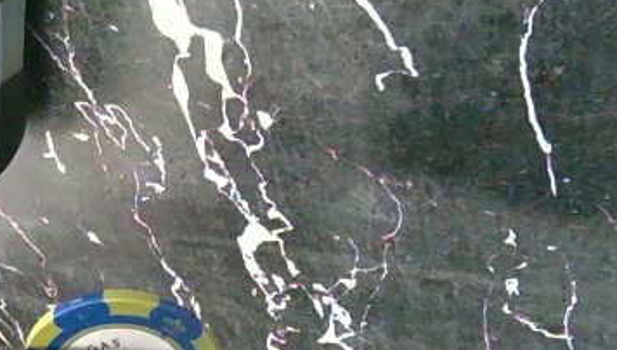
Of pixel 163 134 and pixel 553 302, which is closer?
pixel 553 302

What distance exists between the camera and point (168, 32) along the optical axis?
202 millimetres

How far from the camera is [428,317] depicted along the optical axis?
0.205 metres

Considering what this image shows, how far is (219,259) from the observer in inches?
9.30

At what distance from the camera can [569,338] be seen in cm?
18.8

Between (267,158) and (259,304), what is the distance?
5.5cm

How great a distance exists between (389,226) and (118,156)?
0.298 feet

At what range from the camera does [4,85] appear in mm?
215

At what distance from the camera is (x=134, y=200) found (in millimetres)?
242

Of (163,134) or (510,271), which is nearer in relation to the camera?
(510,271)

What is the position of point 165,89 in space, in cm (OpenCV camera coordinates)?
(-4.1, -2.4, 21.2)

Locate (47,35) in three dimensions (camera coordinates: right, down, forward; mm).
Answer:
(-79, -43, 225)

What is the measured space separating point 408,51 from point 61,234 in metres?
0.159

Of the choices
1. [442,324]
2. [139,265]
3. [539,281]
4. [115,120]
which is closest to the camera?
[539,281]

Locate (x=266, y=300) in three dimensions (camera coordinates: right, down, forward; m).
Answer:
(-0.014, 0.039, 0.235)

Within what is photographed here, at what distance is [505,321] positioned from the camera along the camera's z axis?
0.638 feet

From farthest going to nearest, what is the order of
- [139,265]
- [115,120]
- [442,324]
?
[139,265], [115,120], [442,324]

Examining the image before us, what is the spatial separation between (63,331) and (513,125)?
10.2 cm

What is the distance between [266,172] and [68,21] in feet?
0.241

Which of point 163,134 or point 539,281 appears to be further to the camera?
point 163,134

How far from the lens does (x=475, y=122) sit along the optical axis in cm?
17.3

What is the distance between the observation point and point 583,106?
0.529 ft

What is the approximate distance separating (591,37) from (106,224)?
0.164 m
